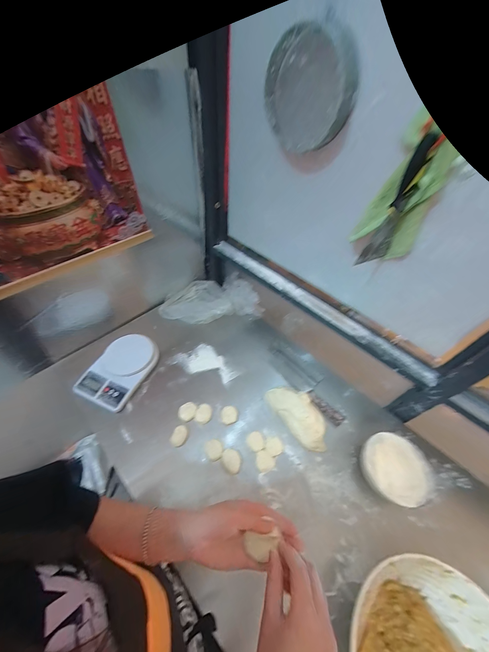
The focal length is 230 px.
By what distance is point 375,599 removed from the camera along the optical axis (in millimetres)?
392

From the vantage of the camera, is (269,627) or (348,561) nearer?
(269,627)

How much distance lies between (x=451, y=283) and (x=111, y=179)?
741mm

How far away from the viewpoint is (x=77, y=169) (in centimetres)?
45.6

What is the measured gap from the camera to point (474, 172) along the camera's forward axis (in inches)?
13.66

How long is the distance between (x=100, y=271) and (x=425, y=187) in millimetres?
739

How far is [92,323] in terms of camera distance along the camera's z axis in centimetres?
69.7

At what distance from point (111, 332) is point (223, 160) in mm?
637

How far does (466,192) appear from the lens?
36.7 centimetres

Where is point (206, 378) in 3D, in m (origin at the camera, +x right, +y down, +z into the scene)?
(-0.112, 0.155, 0.688)

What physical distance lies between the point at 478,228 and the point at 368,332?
0.301m

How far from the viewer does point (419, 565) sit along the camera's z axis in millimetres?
392

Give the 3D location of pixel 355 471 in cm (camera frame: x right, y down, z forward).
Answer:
(26.6, 34.6, 55.9)

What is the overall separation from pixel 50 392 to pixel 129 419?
28.8 centimetres

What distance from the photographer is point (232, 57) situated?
492 millimetres

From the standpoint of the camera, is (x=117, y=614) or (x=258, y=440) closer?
(x=117, y=614)

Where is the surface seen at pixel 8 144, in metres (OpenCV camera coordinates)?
(-0.359, -0.275, 0.356)

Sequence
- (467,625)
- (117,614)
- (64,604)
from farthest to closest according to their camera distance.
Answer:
1. (467,625)
2. (117,614)
3. (64,604)

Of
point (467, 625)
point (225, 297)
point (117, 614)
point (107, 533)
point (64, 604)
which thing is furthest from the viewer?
point (225, 297)

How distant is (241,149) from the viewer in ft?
2.041

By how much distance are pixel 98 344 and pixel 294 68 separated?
0.817 meters

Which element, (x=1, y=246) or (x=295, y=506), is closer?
(x=1, y=246)

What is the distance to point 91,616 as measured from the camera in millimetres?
201
